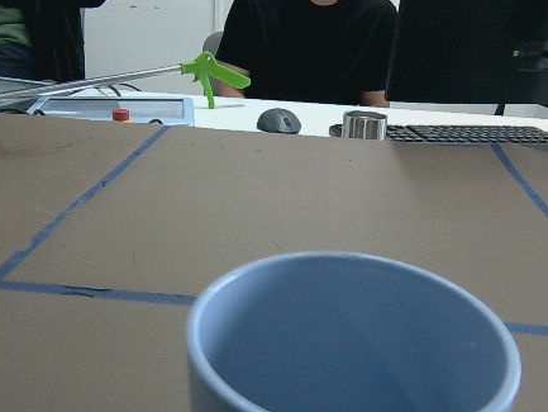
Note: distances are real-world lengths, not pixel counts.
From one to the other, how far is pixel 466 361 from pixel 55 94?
1.152 meters

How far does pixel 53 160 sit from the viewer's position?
1.932ft

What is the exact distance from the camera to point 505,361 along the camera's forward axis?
133 mm

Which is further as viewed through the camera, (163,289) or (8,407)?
(163,289)

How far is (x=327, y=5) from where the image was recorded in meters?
1.536

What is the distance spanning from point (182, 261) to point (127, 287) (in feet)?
0.155

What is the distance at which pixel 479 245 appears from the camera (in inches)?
17.47

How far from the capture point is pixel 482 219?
1.619ft

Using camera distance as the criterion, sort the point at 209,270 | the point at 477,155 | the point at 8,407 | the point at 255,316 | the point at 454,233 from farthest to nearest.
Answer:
the point at 477,155, the point at 454,233, the point at 209,270, the point at 8,407, the point at 255,316

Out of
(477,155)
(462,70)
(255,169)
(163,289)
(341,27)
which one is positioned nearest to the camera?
(163,289)

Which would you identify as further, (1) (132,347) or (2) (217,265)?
(2) (217,265)

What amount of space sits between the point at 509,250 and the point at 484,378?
32.1 centimetres

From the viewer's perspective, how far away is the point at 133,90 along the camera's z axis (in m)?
1.382

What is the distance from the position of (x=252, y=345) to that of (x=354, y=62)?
1443 millimetres

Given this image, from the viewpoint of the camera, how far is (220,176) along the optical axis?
0.563 metres

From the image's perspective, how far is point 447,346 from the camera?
160 millimetres

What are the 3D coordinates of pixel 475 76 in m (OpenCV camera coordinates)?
(0.272, -0.175, 0.783)

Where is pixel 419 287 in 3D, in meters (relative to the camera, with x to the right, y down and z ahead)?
(0.042, 0.023, 0.167)

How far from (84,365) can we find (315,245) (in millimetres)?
194

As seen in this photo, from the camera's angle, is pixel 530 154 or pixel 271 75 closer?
pixel 530 154

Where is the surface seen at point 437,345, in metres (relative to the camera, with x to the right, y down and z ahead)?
(0.046, 0.039, 0.163)

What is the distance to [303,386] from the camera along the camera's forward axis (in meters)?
0.185

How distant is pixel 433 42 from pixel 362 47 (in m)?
0.808
